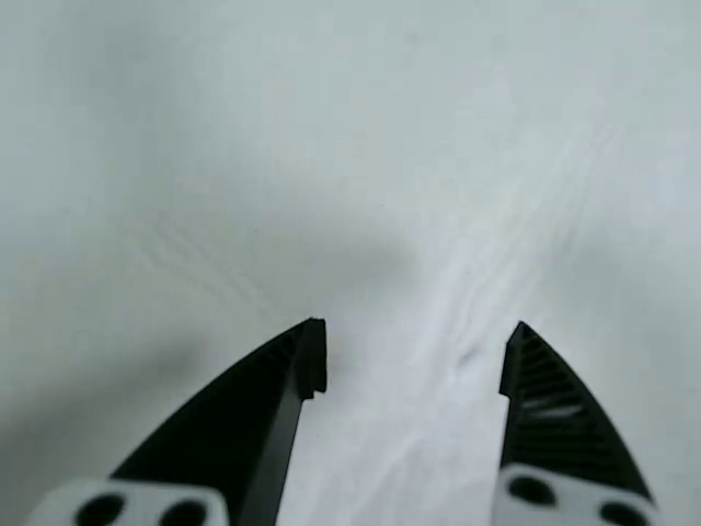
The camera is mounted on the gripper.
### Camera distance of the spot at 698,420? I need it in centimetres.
Estimated at 16.6 centimetres.

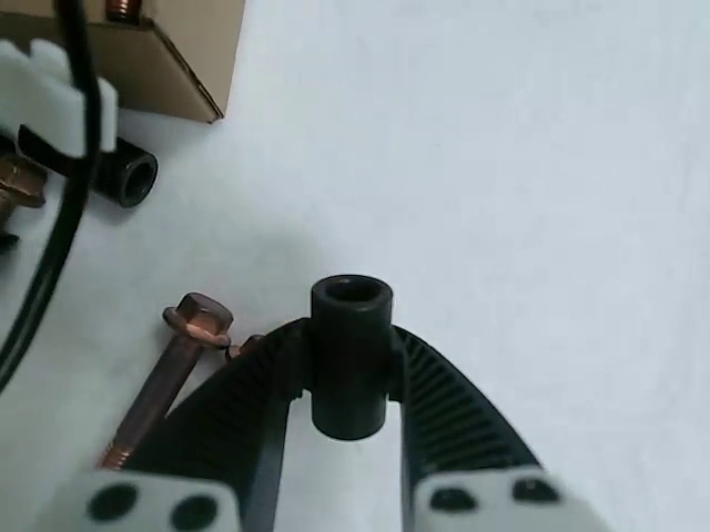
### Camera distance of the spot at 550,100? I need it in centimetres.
Estimated at 16.8 centimetres.

